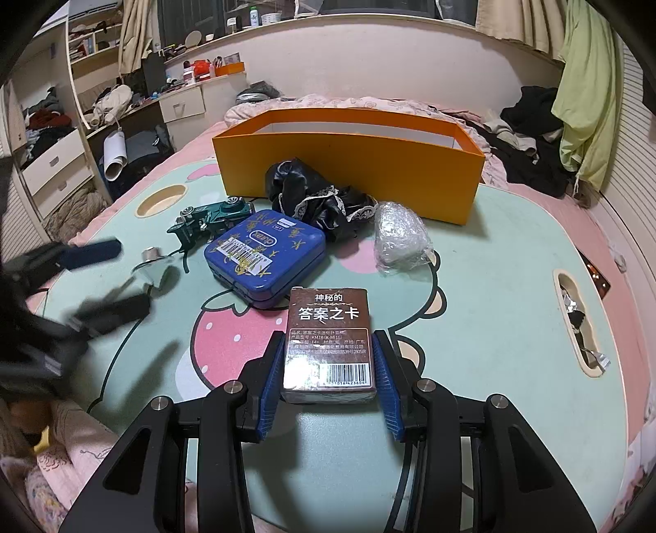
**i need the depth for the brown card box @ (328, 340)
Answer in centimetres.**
10.9

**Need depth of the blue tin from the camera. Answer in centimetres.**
15.0

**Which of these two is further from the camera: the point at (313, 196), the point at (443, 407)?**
point at (313, 196)

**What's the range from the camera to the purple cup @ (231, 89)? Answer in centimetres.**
Not in the image

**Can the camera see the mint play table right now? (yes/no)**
Yes

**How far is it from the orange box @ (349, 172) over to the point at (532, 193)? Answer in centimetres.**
76.6

